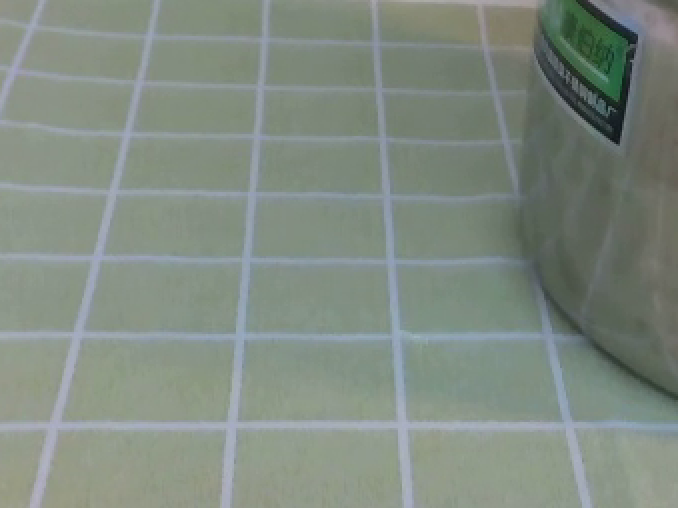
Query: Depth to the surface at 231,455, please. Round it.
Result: about 14 in
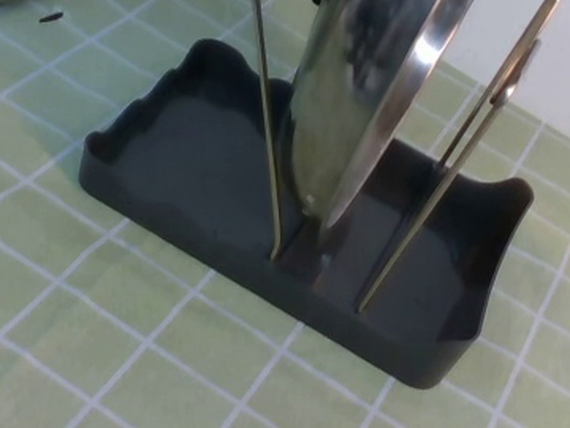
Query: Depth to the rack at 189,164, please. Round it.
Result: about 20 in
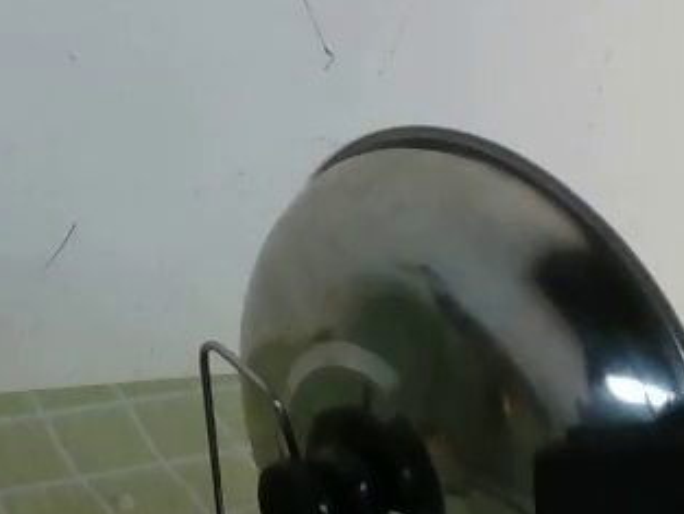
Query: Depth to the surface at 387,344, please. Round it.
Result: about 17 in
